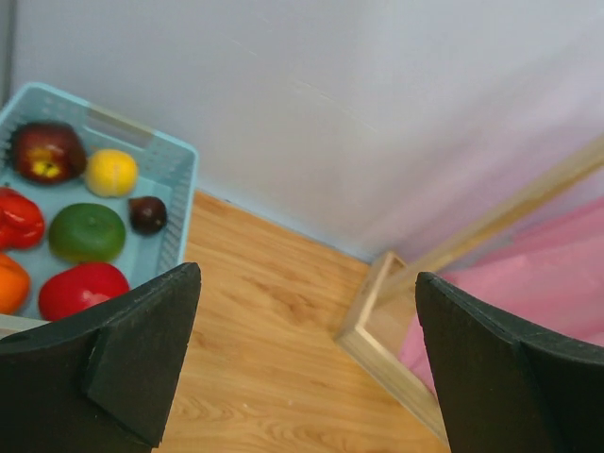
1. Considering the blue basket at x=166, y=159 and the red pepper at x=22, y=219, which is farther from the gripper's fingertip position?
the blue basket
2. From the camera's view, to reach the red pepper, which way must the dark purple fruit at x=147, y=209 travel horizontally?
left
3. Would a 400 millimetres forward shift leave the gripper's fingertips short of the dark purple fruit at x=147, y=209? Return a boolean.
false
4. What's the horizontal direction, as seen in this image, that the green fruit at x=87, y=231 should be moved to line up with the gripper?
right
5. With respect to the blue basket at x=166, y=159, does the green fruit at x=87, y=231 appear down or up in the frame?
down
